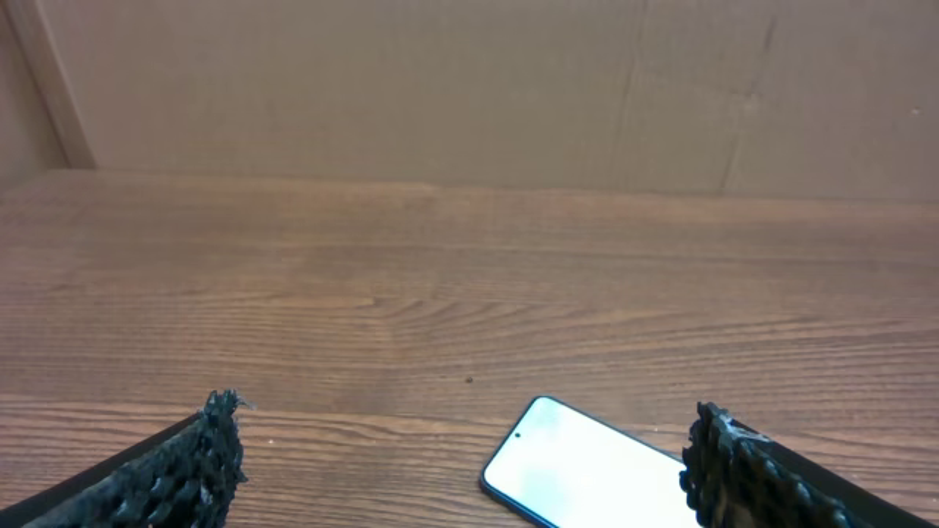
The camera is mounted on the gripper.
The forward distance from the fingertips along the tool axis to the phone is 10.9cm.
The TCP must translate sideways to align with the phone, by 6.0cm to the right.
Per the wrist feed, pointing the jaws at the phone needs a move down.
